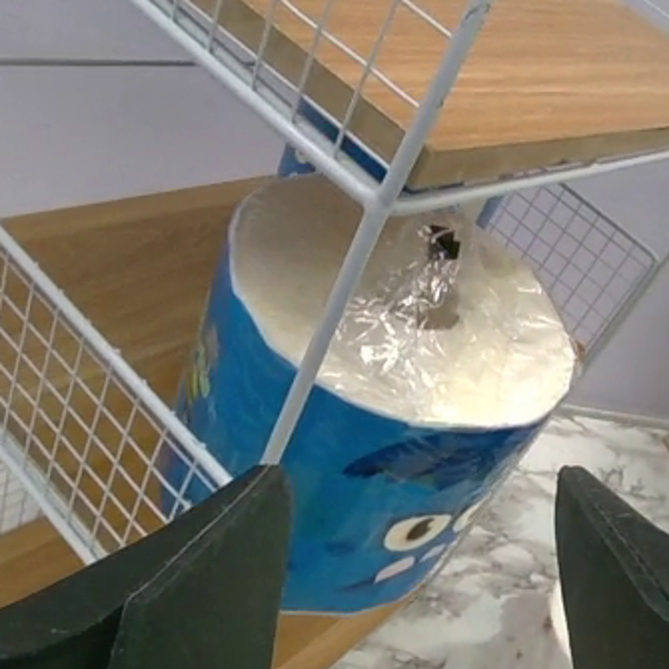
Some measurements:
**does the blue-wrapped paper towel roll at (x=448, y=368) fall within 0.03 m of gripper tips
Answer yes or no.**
no

